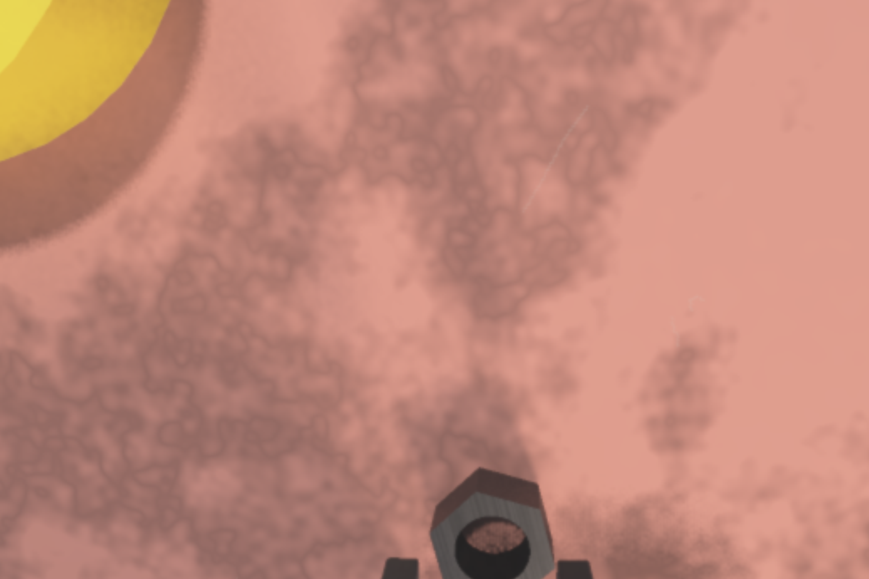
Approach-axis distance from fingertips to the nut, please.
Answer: Looks like 1.7 cm.
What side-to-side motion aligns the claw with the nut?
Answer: I'd say 0.1 cm to the left.
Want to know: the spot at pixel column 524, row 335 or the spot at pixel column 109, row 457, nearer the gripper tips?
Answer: closer: the spot at pixel column 524, row 335
